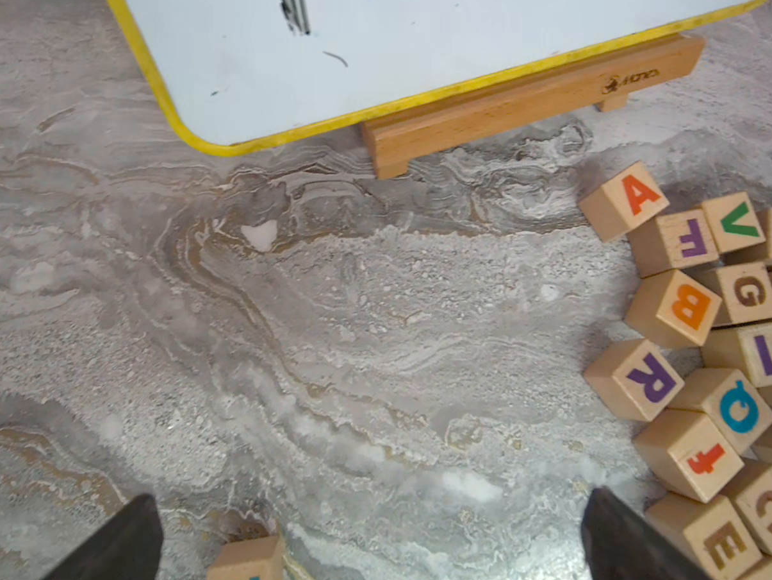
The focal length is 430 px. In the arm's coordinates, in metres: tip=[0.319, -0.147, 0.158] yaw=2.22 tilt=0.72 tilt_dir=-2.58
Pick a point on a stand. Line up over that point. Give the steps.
Stand: at (530, 102)
Going straight down, the gripper lands at: (355, 435)
Offset right in the picture ~ 0.090 m
Offset up in the picture ~ 0.158 m
Picture right, in the arm's axes = (cos(yaw), sin(yaw)) = (cos(2.22), sin(2.22)) = (-0.605, 0.797)
Picture up, in the arm's axes = (-sin(yaw), cos(yaw)) = (-0.797, -0.605)
Move = offset right * picture right + offset up * picture up = 0.090 * (-0.605, 0.797) + 0.158 * (-0.797, -0.605) = (-0.180, -0.024) m
New position = tip + move = (0.319, -0.147) + (-0.180, -0.024) = (0.139, -0.171) m
Length of the move = sqrt((-0.180)**2 + (-0.024)**2) = 0.182 m
Lined up already (within 0.02 m)? 0.182 >= 0.02, so no
